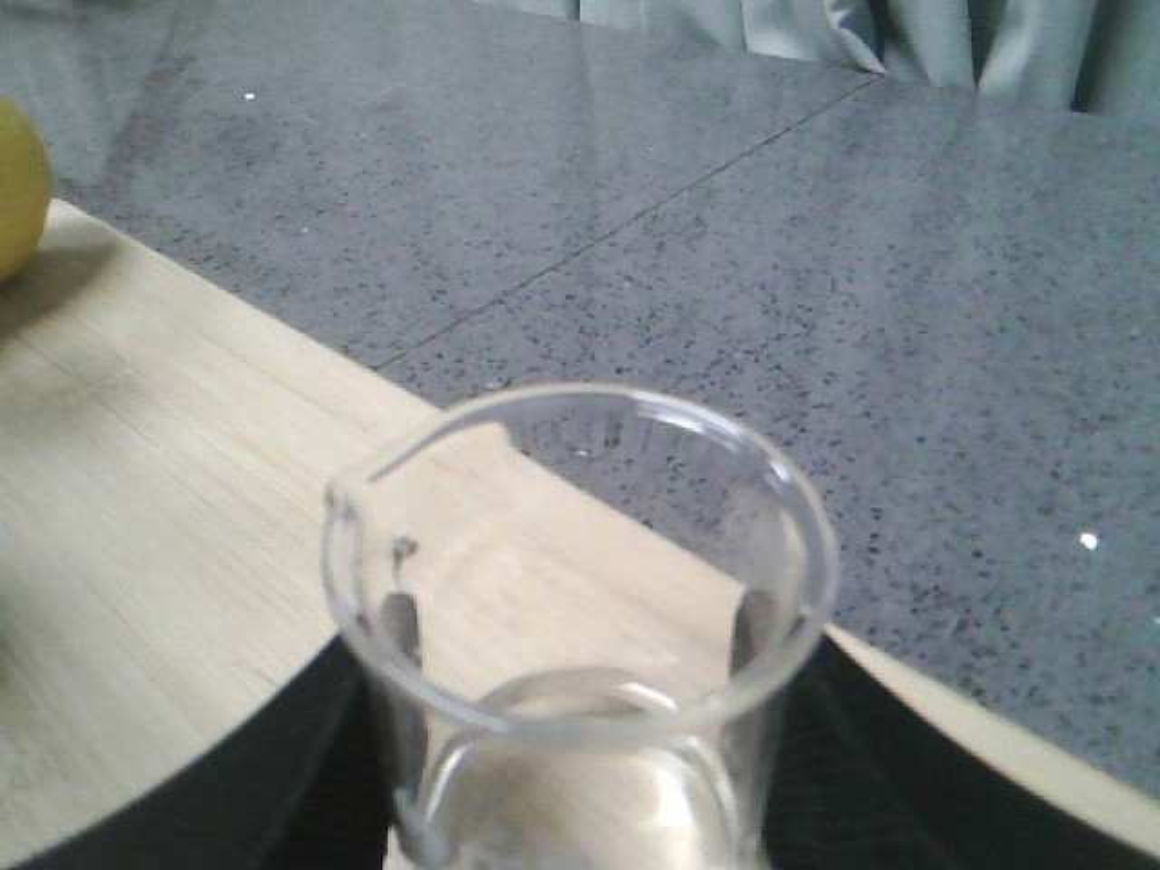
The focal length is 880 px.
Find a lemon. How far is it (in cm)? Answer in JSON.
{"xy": [26, 185], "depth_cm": 24.8}
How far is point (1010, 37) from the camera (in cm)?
39.0
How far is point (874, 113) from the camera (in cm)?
39.5
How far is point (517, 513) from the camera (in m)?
0.109
